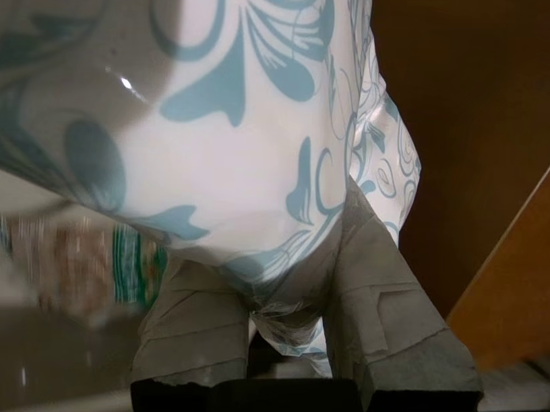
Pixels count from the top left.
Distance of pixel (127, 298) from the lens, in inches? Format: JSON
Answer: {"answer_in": 18.5}
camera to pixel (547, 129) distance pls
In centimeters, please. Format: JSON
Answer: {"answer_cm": 18.6}
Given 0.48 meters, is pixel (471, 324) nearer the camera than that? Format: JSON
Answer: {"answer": true}
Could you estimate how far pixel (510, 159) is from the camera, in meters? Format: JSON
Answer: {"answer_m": 0.197}
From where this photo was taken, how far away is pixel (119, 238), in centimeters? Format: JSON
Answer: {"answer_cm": 42.9}
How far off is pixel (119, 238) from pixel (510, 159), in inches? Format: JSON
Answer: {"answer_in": 13.9}
